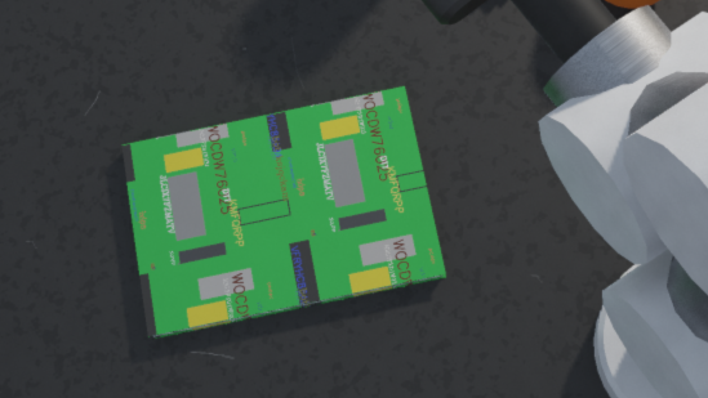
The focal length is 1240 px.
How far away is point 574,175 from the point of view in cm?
74.7

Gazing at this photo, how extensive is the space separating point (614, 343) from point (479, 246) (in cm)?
13.2

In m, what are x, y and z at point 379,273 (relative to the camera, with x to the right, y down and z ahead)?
(0.020, 0.057, 0.950)

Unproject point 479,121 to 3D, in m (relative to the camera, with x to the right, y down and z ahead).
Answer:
(0.101, -0.062, 0.990)

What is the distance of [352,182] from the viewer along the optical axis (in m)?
0.973

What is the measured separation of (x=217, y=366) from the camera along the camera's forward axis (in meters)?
0.953

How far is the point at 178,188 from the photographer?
3.229 ft

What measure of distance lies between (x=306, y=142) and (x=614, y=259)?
258 mm

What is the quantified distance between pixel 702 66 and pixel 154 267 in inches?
18.27

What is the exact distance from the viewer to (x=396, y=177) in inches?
38.21

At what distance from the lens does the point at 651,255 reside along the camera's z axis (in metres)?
0.713

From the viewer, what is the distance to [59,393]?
3.144ft

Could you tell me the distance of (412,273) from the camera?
947mm
